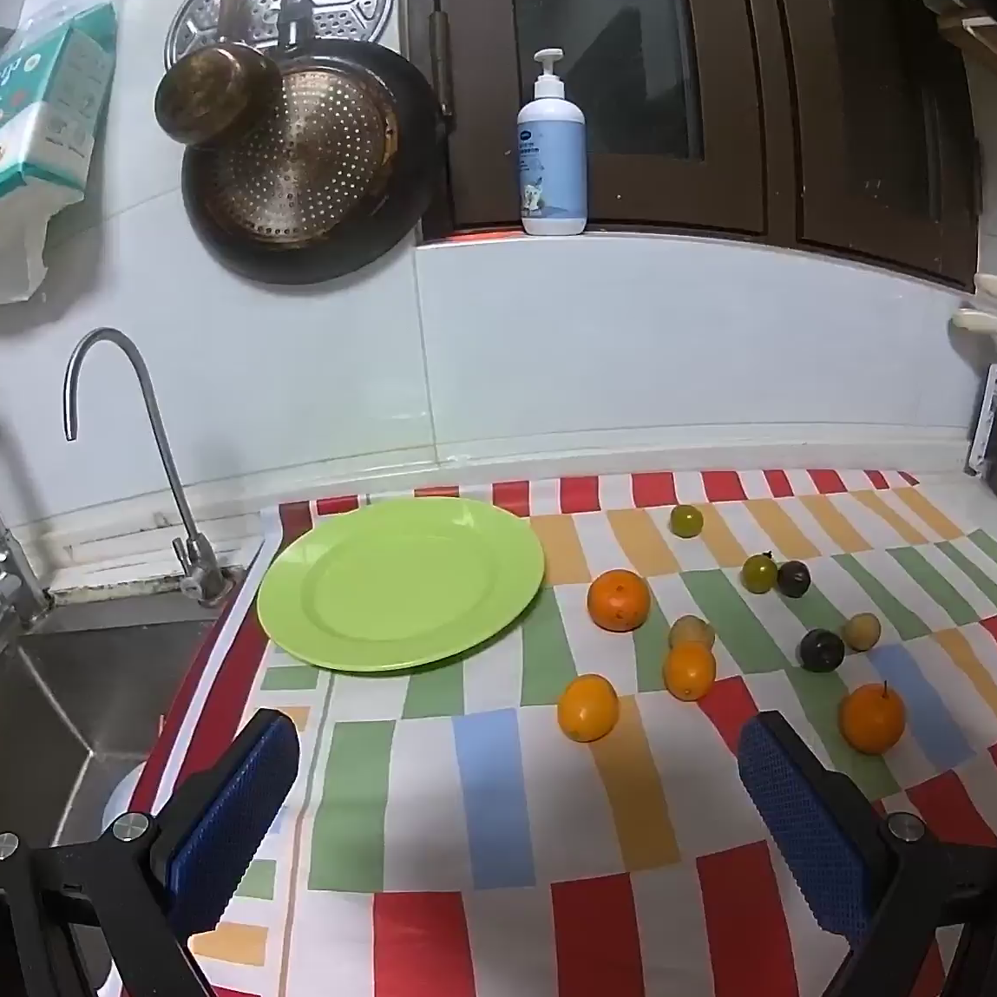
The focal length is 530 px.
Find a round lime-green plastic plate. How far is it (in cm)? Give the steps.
Location: (405, 581)
Opposite edges: (259, 619), (542, 548)
Size in the image = sqrt((542 - 259)^2 + (619 - 548)^2) = 292 px
Real size: about 21.6 cm
Distance = focal length * real size / size in the image = 530 * 21.6 / 292 = 39.2 cm
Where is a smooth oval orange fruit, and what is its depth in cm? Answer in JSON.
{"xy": [690, 668], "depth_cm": 28.3}
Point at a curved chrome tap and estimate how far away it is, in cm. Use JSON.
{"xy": [203, 581], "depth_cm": 40.2}
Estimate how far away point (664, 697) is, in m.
0.295
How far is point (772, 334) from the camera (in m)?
0.455
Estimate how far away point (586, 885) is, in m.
0.203
